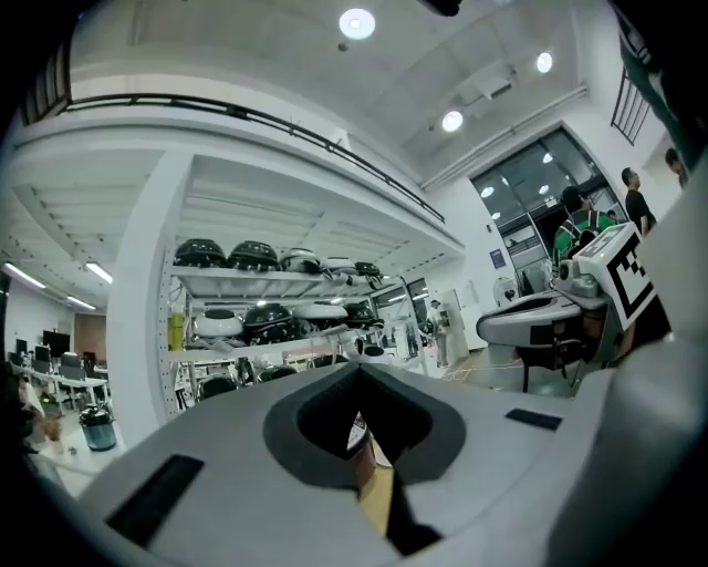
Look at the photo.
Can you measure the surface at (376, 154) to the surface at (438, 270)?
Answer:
339.4 centimeters
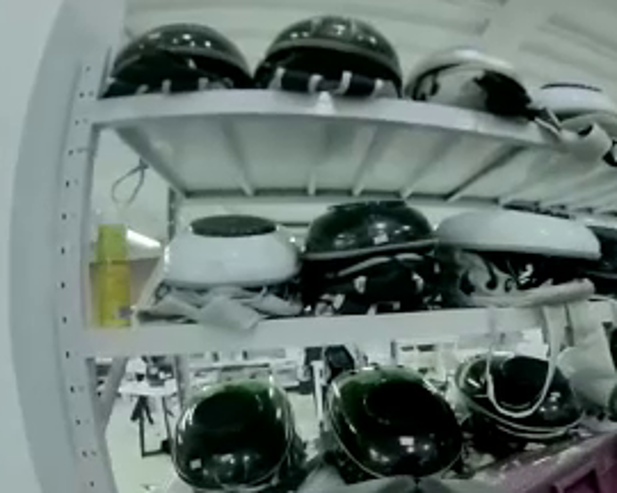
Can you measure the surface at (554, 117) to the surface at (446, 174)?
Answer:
39.4 centimeters
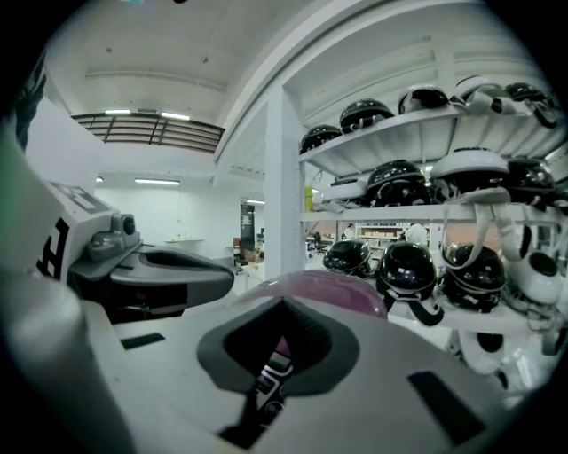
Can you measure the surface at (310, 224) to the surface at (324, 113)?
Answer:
162.5 centimeters
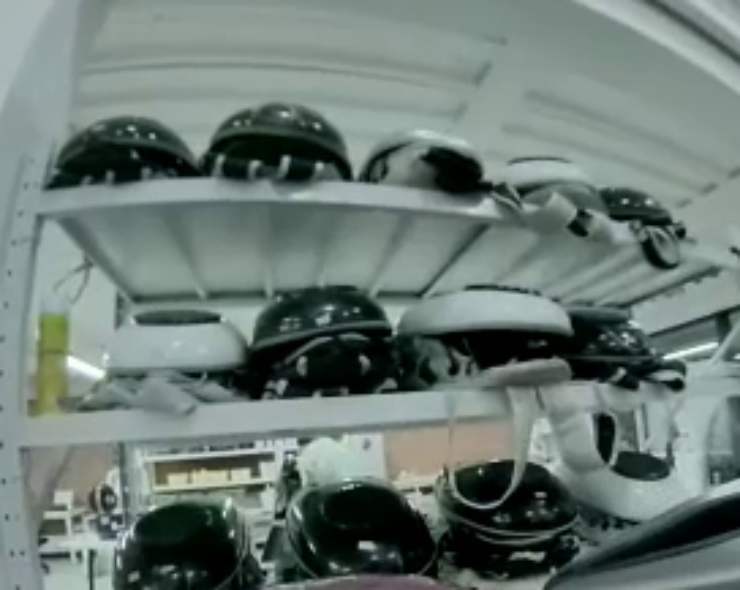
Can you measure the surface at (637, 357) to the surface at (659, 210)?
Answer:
51.6 centimeters
